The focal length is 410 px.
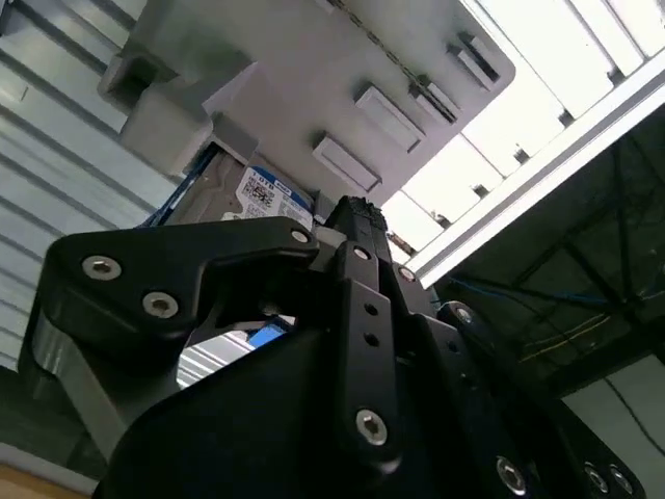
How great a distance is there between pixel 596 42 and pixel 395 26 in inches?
5.51

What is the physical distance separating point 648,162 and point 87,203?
4.544ft

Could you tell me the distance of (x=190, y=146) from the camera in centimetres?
17.5

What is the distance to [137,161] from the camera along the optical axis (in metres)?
0.33

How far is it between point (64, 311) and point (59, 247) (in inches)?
0.45

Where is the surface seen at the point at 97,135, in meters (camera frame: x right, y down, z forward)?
(-0.183, -0.088, 0.321)

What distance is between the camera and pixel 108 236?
78 mm

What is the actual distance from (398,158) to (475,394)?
10.13 inches

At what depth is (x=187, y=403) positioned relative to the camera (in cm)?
6.1

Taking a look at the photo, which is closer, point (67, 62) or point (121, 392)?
point (121, 392)

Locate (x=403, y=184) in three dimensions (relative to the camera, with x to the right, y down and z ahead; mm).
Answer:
(59, -50, 331)

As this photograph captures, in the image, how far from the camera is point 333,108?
0.30m

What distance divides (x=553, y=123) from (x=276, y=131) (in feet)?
0.69

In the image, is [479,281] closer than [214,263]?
No

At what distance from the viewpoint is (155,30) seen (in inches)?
10.82

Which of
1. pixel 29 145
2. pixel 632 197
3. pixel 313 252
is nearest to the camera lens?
pixel 313 252

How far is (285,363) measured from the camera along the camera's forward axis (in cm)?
7.8

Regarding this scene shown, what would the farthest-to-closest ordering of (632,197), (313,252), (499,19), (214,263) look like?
(632,197)
(499,19)
(313,252)
(214,263)

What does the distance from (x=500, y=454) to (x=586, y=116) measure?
31.7 centimetres

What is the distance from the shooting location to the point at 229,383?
68 mm

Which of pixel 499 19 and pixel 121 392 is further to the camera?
pixel 499 19

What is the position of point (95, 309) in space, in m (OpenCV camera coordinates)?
(-0.037, 0.010, 0.065)

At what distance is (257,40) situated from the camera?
0.28 meters
